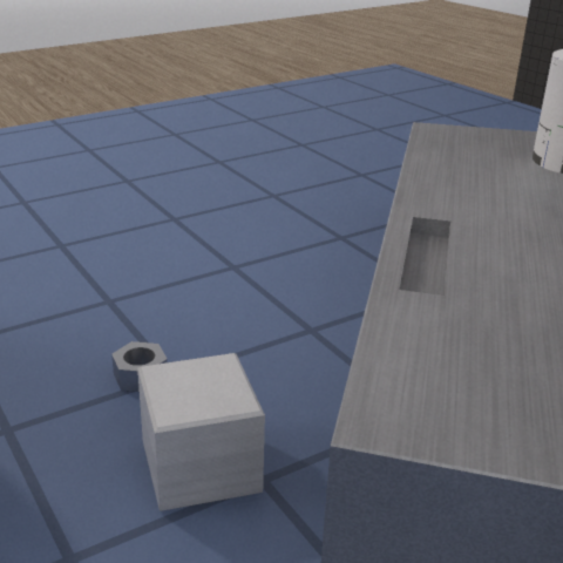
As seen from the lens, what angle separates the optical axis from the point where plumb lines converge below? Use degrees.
61

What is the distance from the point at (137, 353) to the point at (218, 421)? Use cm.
7

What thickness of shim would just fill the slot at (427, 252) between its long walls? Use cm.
1

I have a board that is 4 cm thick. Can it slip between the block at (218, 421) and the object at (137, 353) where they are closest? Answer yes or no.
no

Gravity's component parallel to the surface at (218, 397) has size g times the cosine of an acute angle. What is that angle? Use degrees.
90

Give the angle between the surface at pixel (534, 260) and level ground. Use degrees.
0

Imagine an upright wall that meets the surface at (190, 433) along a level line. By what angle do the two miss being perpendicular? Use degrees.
89

